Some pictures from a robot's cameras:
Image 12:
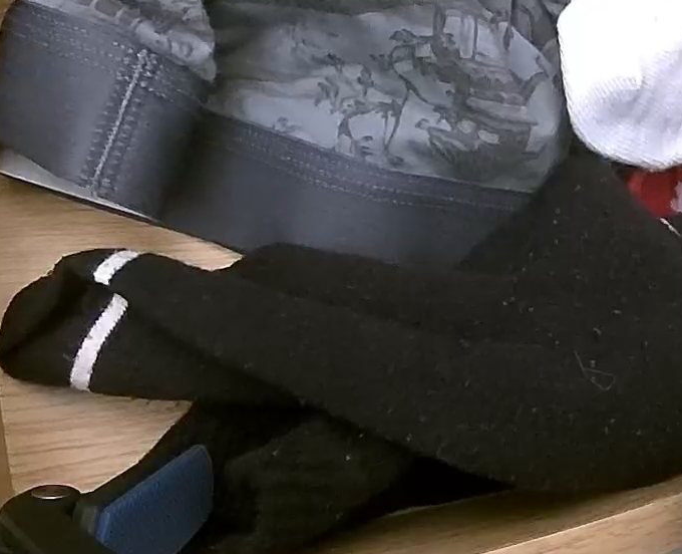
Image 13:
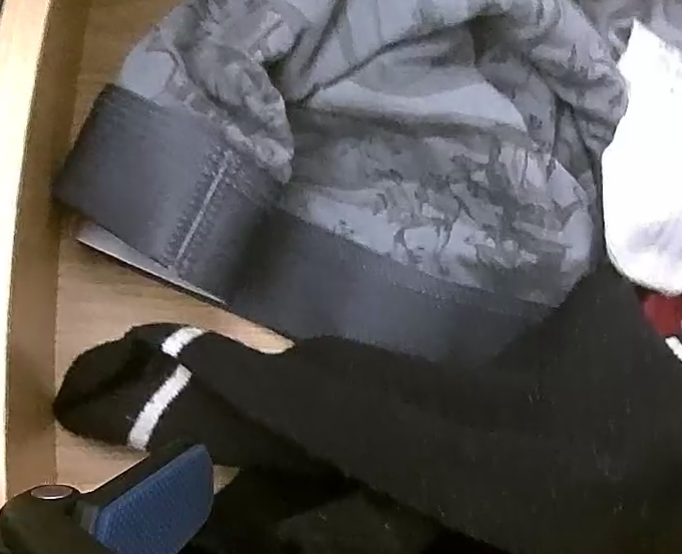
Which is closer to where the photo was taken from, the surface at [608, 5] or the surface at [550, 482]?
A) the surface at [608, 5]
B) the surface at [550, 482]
B)
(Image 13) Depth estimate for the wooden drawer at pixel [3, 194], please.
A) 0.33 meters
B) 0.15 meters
B)
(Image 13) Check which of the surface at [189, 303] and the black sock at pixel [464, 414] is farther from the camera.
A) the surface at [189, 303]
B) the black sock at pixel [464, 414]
A)
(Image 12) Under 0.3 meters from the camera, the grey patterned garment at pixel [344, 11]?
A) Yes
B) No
A)
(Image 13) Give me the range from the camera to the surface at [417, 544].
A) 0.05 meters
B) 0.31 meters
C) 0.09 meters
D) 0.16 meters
D)
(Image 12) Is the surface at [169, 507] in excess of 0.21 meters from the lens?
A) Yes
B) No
B)
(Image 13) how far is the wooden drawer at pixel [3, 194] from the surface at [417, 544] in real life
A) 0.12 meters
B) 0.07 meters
A)
